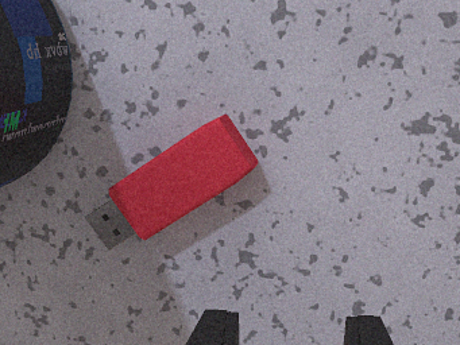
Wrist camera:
What distance along the pointing axis separates the jaws from the plug?
A. 3.5 in
B. 1.9 in
Answer: B
Say the move that gets the fingers lined up with the plug.
A. right 1.3 in and up 0.3 in
B. left 1.3 in and up 0.3 in
Answer: B
Are my fingertips within 4 in of the surface at (430, 181)?
A. No
B. Yes
Answer: B
